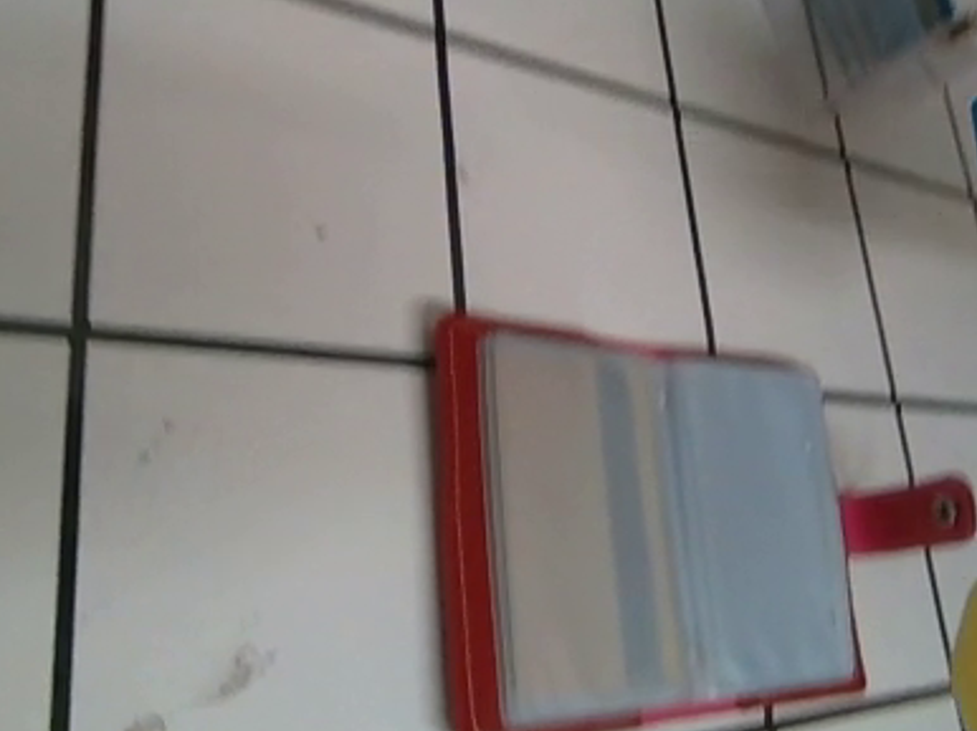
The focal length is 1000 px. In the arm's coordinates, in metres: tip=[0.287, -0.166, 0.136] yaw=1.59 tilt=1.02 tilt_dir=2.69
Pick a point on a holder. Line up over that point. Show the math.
Holder: at (659, 532)
Where the gripper would land: (64, 653)
Error right in the picture: about 0.152 m
Error up in the picture: about 0.034 m
Picture right, in the arm's axes = (cos(yaw), sin(yaw)) = (cos(1.59), sin(1.59)) = (-0.019, 1.000)
Picture up, in the arm's axes = (-sin(yaw), cos(yaw)) = (-1.000, -0.019)
Move = error right * picture right + error up * picture up = 0.152 * (-0.019, 1.000) + 0.034 * (-1.000, -0.019) = (-0.037, 0.151) m
Target = tip + move = (0.287, -0.166) + (-0.037, 0.151) = (0.250, -0.015) m
Length of the move = sqrt((-0.037)^2 + 0.151^2) = 0.155 m
Already lined up (within 0.02 m)? 0.155 >= 0.02, so no
